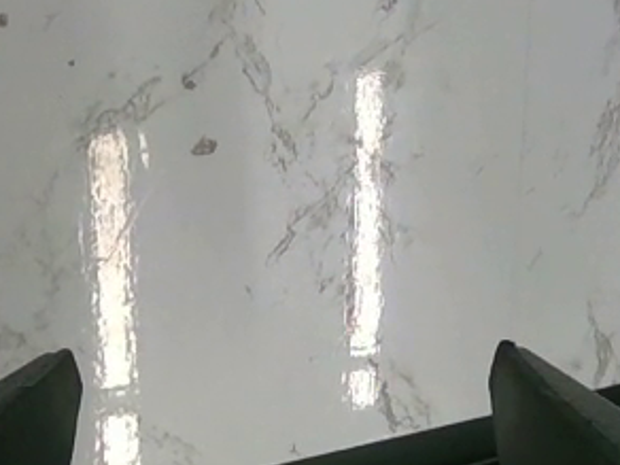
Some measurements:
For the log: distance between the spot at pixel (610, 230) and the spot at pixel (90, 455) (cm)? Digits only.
29.4

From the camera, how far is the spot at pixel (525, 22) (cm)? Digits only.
39.7

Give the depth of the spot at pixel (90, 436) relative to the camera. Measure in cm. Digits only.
31.5

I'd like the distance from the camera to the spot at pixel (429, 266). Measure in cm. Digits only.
39.0

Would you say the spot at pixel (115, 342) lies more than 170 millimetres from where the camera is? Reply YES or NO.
YES

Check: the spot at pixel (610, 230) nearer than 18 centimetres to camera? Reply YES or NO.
NO

